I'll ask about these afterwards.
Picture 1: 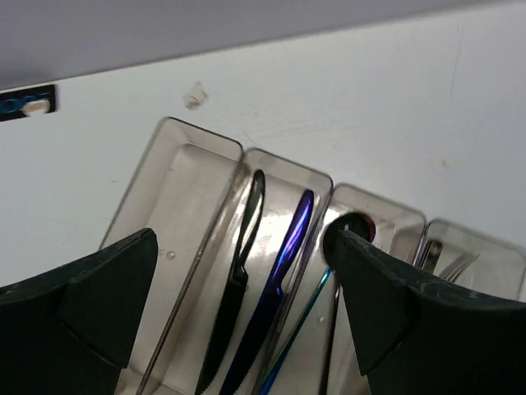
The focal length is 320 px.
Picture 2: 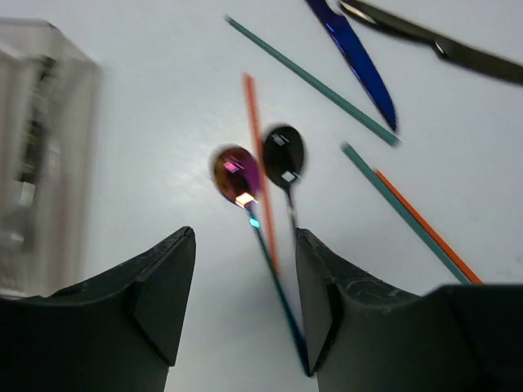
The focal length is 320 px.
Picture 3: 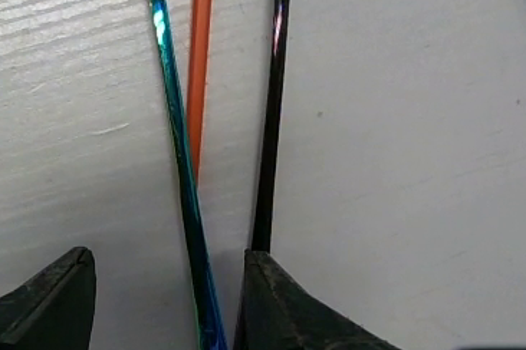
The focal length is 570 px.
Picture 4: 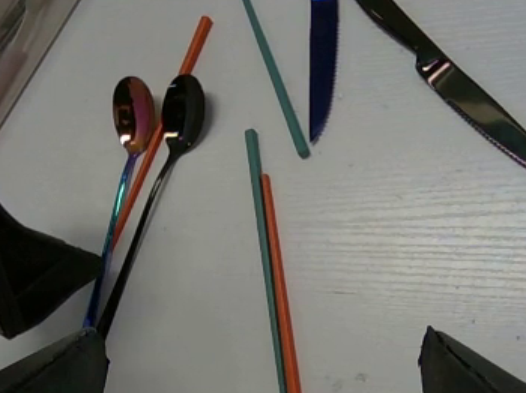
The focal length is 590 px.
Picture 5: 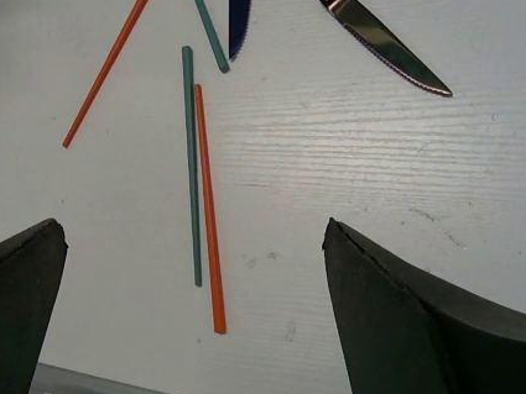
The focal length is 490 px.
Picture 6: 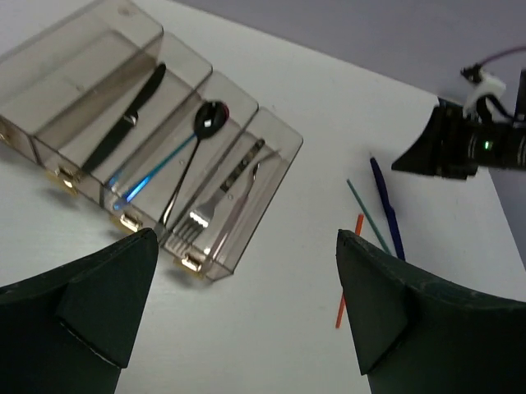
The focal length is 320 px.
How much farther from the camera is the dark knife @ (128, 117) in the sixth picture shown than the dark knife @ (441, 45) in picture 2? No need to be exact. 14 cm.
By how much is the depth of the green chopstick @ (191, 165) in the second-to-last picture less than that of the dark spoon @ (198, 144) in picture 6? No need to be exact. 8 cm.
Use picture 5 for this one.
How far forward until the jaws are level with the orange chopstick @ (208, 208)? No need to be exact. 13 cm.
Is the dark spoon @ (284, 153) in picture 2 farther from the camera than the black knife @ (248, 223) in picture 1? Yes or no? No.
